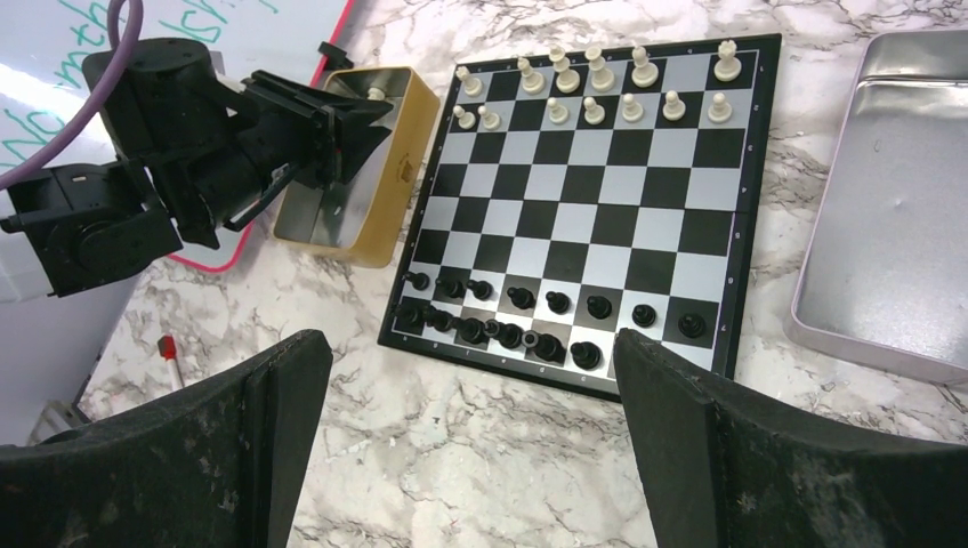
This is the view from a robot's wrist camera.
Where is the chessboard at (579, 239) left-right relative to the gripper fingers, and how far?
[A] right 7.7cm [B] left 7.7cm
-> A
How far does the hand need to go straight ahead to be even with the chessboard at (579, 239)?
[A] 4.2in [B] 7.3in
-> B
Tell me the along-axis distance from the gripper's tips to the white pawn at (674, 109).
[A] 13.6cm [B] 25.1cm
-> B
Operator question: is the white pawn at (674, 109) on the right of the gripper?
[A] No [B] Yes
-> B
